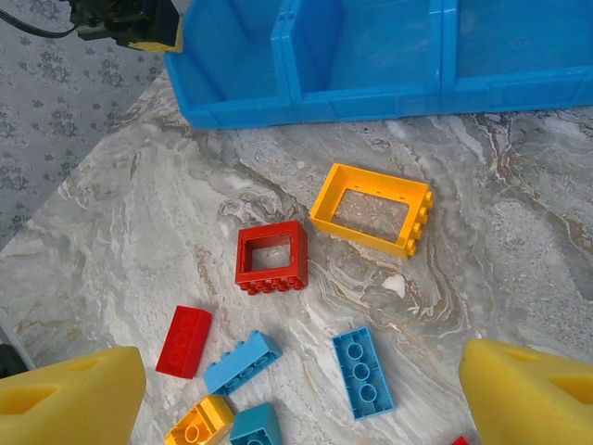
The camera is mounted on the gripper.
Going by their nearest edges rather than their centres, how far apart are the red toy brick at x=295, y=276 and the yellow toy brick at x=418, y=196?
11 millimeters
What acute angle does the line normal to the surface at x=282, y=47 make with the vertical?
63 deg
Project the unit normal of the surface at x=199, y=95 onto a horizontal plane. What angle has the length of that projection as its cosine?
3 deg
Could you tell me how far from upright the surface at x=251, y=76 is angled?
88 deg
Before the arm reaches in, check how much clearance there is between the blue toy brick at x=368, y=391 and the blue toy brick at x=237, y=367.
48 millimeters
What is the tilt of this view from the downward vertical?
34 deg
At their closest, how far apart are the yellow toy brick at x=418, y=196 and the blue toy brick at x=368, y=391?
69 millimeters
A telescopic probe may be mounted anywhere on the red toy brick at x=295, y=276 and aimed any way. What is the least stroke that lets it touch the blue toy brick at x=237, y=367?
40 millimeters
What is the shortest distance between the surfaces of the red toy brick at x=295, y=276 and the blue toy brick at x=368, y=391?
57 millimeters
